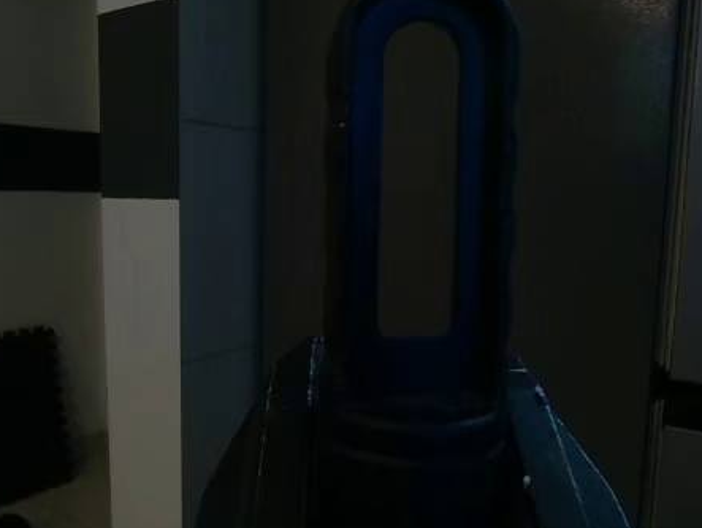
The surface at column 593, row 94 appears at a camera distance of 55 centimetres.
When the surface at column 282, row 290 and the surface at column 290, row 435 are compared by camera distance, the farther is the surface at column 282, row 290.
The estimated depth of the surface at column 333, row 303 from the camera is 7 centimetres.
